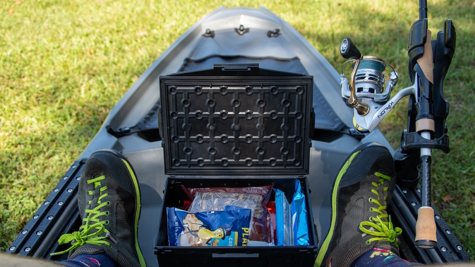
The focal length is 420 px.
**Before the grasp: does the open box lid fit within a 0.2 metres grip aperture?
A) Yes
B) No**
B

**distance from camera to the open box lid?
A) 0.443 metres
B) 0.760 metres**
B

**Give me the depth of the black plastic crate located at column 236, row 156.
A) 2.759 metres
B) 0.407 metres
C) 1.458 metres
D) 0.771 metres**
D

